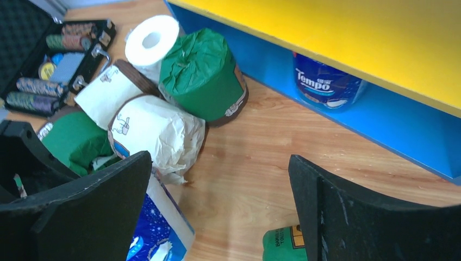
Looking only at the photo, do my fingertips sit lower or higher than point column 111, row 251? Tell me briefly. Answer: In the photo, the fingertips appear higher than point column 111, row 251.
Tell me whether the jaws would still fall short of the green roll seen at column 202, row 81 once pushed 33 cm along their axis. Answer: no
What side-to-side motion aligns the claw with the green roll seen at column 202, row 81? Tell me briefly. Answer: Should be 3.1 cm left.
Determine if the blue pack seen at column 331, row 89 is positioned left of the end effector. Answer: no
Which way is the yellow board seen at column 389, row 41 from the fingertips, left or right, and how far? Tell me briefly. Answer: Looks like 17.6 cm right.
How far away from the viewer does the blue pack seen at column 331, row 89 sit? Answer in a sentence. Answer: Its depth is about 30.9 cm.
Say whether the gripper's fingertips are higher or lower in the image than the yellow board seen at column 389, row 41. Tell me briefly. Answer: The gripper's fingertips are lower in the image.
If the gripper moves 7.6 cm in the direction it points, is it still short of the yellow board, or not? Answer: yes
